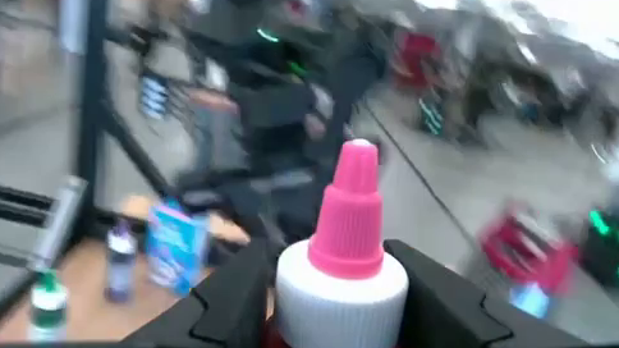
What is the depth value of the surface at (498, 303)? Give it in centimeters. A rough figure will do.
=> about 7 centimeters
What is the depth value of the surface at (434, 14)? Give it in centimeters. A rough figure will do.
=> about 499 centimeters
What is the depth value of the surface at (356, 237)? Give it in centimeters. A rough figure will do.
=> about 8 centimeters
